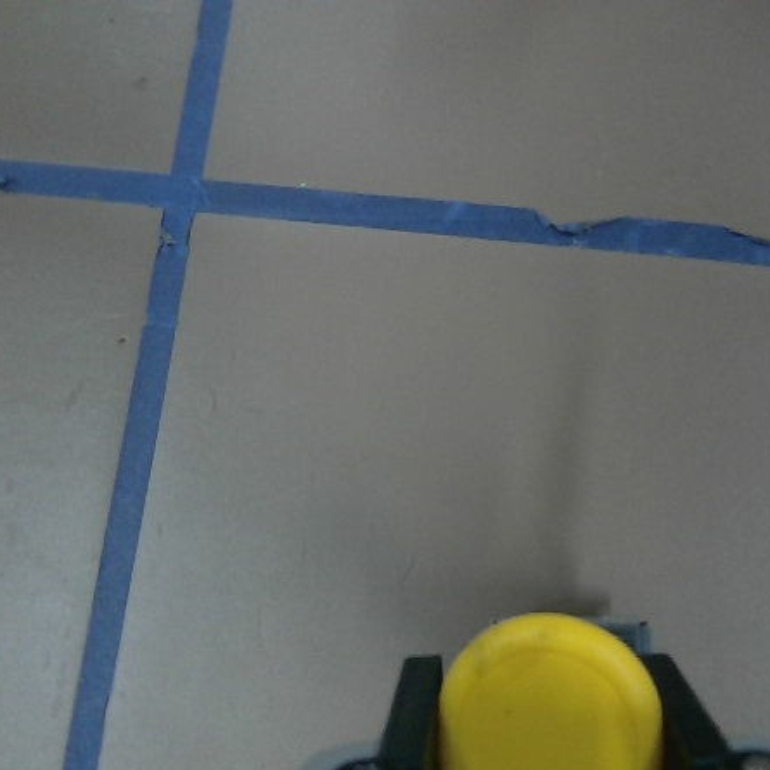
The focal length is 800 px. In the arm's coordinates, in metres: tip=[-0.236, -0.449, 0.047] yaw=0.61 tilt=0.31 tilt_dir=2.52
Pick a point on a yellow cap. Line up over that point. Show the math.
Yellow cap: pixel (556, 717)
Spot straight below the gripper: (536, 704)
Error right in the picture ≈ 0.004 m
Error up in the picture ≈ 0.002 m
Picture right, in the arm's axes = (cos(yaw), sin(yaw)) = (cos(0.61), sin(0.61)) = (0.820, 0.573)
Picture up, in the arm's axes = (-sin(yaw), cos(yaw)) = (-0.573, 0.820)
Move = error right × picture right + error up × picture up = 0.004 × (0.820, 0.573) + 0.002 × (-0.573, 0.820) = (0.002, 0.004) m
New position = tip + move = (-0.236, -0.449) + (0.002, 0.004) = (-0.234, -0.445) m
Length of the move = √(0.002² + 0.004²) = 0.004 m
Lined up before the move (within 0.02 m)? 0.004 < 0.02, so yes
